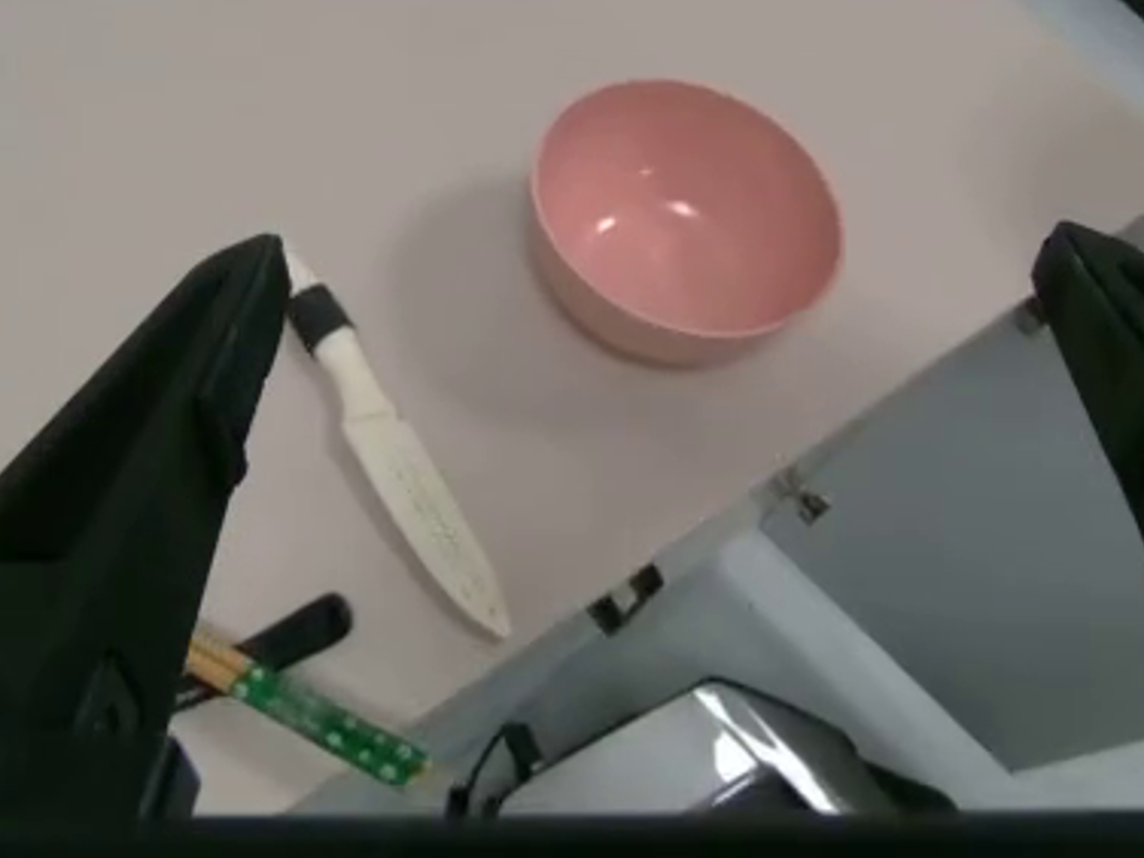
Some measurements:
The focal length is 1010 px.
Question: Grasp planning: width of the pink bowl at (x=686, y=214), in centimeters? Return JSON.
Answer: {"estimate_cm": 14.3}

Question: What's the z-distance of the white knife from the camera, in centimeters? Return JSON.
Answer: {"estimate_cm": 42.5}

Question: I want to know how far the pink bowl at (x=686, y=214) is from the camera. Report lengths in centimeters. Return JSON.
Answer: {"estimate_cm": 52.4}

